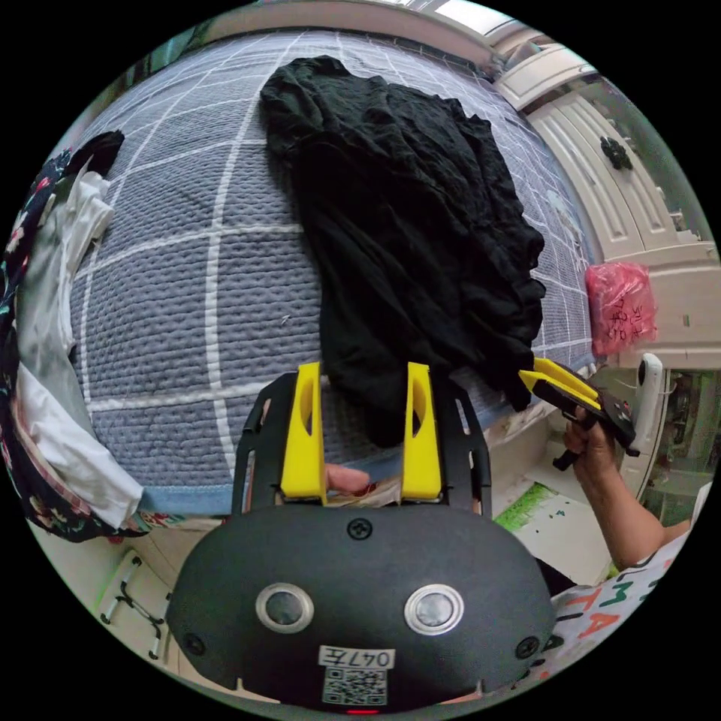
The distance from the camera to point <337, 370> is 7.1 inches.
Between point <497, 456> and point <291, 218>, the greater distance from the camera belongs to point <497, 456>.
Looking through the camera, point <297, 274> is about 7.2 inches away.
Point <313, 350> appears at a camera distance of 7.4 inches.
From where the picture was taken, point <242, 215> is about 6.2 inches away.
Point <403, 210> has a depth from the camera of 7.6 inches.
The distance separating point <337, 370> and point <242, 215> is roughly 7.2 inches.
